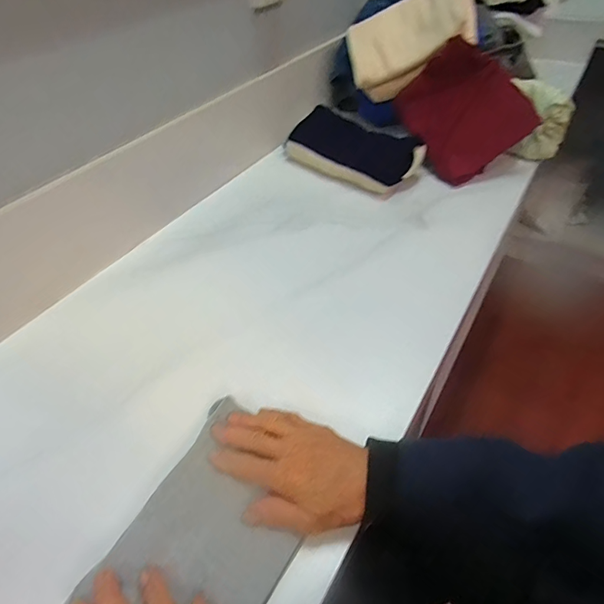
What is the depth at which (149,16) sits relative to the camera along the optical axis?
763 mm

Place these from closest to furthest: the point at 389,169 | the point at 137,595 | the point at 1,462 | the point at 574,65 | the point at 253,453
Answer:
the point at 137,595
the point at 253,453
the point at 1,462
the point at 389,169
the point at 574,65

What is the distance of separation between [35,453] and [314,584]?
336mm

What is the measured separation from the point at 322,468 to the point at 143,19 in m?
0.850

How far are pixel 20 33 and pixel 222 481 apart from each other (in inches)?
33.58

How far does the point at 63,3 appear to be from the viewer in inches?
28.43

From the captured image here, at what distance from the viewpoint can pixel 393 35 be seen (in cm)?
74.5

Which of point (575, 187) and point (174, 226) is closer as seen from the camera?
point (174, 226)

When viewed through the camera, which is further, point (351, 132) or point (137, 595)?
point (351, 132)

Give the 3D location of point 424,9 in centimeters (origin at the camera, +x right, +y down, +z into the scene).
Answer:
(21.6, -51.5, 72.3)

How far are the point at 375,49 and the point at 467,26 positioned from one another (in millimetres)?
160

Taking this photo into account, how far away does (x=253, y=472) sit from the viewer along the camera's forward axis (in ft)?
1.203

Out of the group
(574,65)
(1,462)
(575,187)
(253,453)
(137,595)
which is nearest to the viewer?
(137,595)

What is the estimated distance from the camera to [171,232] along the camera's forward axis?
25.89 inches

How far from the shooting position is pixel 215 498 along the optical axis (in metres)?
0.358

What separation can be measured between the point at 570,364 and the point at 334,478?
167.2 cm

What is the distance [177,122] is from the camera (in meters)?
0.899

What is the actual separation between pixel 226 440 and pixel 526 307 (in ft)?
5.255

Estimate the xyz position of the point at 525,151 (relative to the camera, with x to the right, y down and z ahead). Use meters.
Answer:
(0.414, -0.279, 0.763)

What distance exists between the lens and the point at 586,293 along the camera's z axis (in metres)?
1.528

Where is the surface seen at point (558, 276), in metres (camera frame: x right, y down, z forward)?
(0.976, -0.095, 1.561)

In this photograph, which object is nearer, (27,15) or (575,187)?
(27,15)

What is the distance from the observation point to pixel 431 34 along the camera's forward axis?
0.708m
